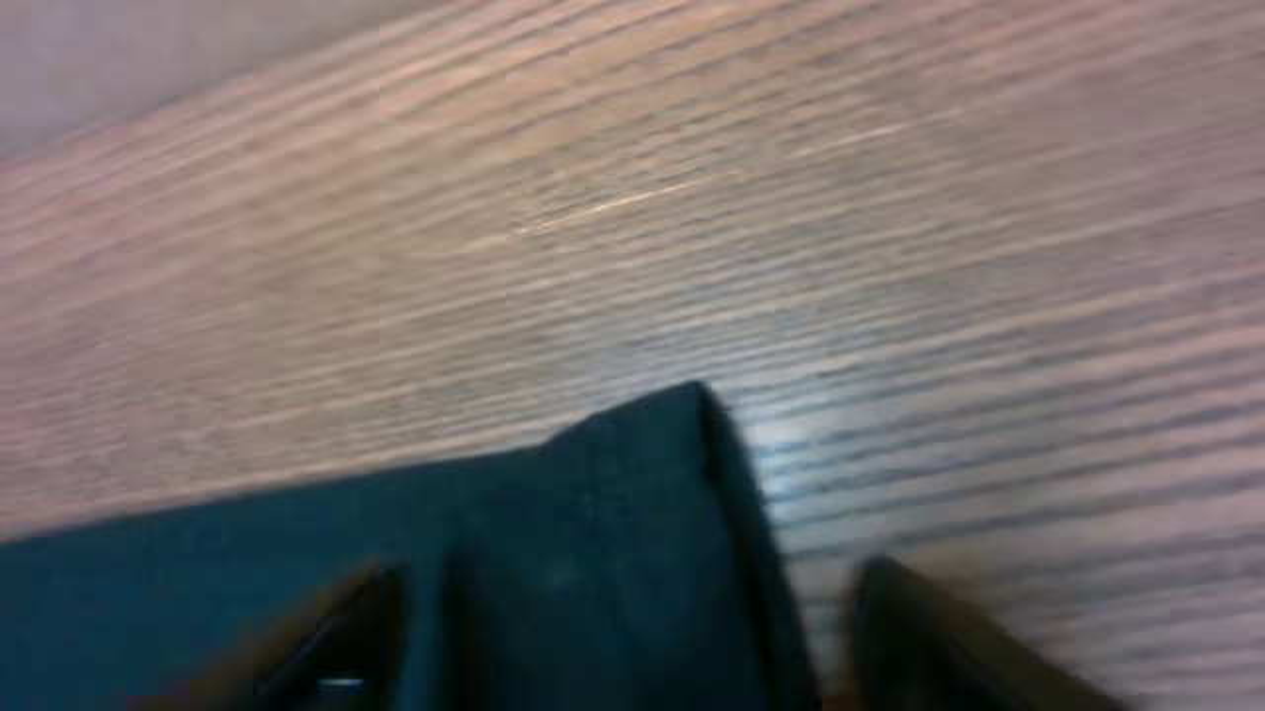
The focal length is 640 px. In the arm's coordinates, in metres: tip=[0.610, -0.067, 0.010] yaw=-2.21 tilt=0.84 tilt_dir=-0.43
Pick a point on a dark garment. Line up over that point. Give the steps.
Dark garment: at (582, 544)
Spot straight below the gripper: (639, 590)
Offset right in the picture: about -0.010 m
Offset up in the picture: about 0.007 m
Picture right, in the arm's axes = (cos(yaw), sin(yaw)) = (cos(-2.21), sin(-2.21)) = (-0.597, -0.803)
Picture up, in the arm's axes = (-sin(yaw), cos(yaw)) = (0.803, -0.597)
Move = offset right * picture right + offset up * picture up = -0.010 * (-0.597, -0.803) + 0.007 * (0.803, -0.597) = (0.012, 0.004) m
Target = tip + move = (0.610, -0.067) + (0.012, 0.004) = (0.622, -0.063) m
Length of the move = sqrt(0.012^2 + 0.004^2) = 0.013 m
Lined up before moving (within 0.02 m)? 0.013 < 0.02, so yes
